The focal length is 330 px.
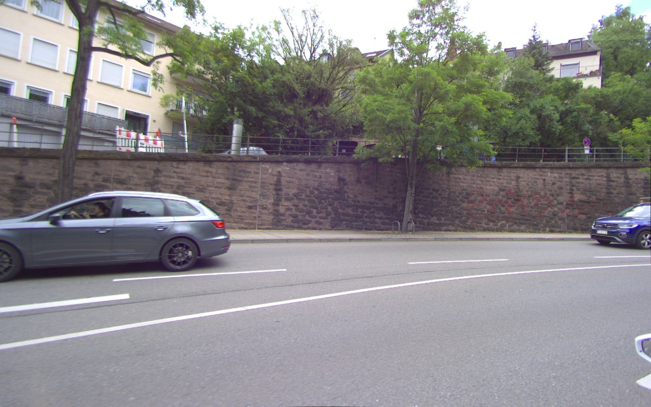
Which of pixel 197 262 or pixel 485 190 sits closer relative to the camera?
pixel 197 262

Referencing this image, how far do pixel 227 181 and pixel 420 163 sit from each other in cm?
858

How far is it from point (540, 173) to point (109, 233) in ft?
67.0

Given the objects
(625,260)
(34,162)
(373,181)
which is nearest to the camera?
(625,260)

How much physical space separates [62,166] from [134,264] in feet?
18.7

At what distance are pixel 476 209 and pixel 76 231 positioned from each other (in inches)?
686

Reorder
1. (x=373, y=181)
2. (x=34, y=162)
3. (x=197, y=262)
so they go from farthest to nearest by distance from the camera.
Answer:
(x=373, y=181) → (x=34, y=162) → (x=197, y=262)

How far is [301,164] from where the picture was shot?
52.4 feet

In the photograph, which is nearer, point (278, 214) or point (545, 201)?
point (278, 214)

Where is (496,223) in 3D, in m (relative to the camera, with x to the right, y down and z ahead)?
(9.12, 0.93, 18.04)

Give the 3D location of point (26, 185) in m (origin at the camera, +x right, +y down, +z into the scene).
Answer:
(-10.27, -0.68, 11.37)

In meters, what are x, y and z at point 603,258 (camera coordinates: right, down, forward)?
(7.39, 1.36, 8.95)

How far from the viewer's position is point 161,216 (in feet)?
20.4

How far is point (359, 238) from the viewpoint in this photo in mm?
11925

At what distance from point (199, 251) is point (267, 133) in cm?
1664

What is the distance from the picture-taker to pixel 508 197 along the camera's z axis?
18299 mm

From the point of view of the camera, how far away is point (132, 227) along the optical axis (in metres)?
5.91

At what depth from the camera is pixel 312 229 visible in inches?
579

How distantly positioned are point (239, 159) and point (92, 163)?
5438 millimetres

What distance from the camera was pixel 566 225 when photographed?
1821cm

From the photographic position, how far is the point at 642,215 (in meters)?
11.8

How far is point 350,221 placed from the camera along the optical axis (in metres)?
16.4
